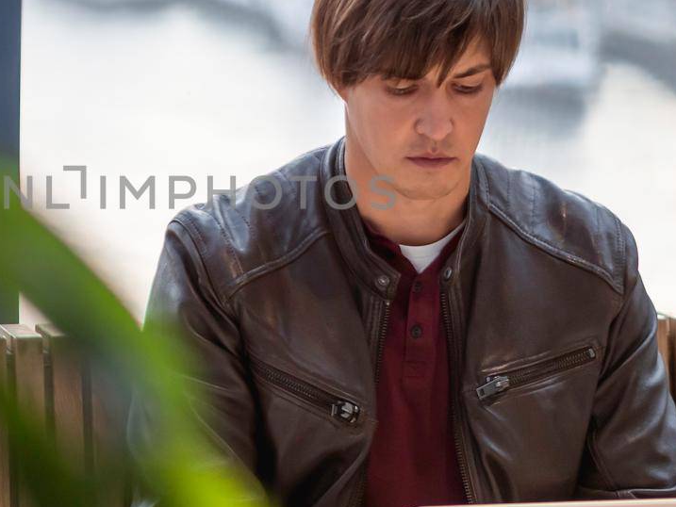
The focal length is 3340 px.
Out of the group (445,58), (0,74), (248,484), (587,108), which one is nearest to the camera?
(248,484)

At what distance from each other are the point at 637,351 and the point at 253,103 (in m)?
2.07

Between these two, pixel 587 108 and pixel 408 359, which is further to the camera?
pixel 587 108

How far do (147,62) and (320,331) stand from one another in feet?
7.10

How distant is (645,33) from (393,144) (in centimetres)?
272

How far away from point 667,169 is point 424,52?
113 inches

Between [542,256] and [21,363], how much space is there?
447 centimetres

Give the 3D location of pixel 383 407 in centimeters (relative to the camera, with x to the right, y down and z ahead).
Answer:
(6, 22, 469)

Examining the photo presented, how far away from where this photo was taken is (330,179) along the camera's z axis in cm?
488

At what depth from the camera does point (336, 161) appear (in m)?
4.94

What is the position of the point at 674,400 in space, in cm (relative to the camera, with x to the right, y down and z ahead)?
(61, 27, 608)

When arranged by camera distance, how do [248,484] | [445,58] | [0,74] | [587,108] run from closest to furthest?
1. [248,484]
2. [445,58]
3. [0,74]
4. [587,108]

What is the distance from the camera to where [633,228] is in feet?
24.6

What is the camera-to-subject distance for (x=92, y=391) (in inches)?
14.9

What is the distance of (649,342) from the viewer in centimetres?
503

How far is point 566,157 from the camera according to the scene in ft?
24.1

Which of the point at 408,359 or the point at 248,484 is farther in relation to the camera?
the point at 408,359

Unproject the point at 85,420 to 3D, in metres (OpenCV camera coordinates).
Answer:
(-0.03, 0.02, 0.38)

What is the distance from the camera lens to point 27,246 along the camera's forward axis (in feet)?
1.22

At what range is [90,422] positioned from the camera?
0.38 meters

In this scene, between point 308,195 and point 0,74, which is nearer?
point 308,195

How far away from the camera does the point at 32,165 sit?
427 millimetres

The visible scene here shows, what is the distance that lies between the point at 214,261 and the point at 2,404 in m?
4.40
